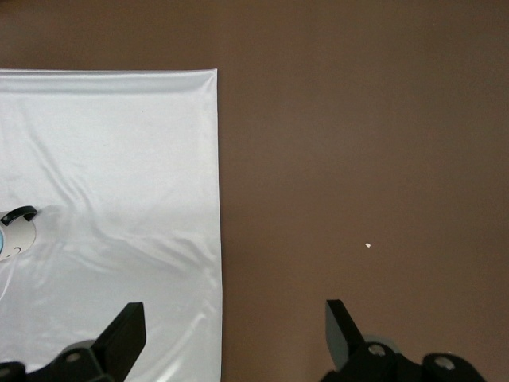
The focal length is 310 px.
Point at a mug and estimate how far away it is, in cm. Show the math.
Pixel: (17, 234)
Edge pixels: (18, 208), (18, 253)
Apparent size = 253 − 208 = 45 px
True size ≈ 8.6 cm
Depth = focal length × true size ÷ apparent size = 310 × 8.6 ÷ 45 = 59.2 cm
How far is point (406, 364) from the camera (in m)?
0.103
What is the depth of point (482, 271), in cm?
64.0
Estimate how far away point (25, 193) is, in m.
0.610
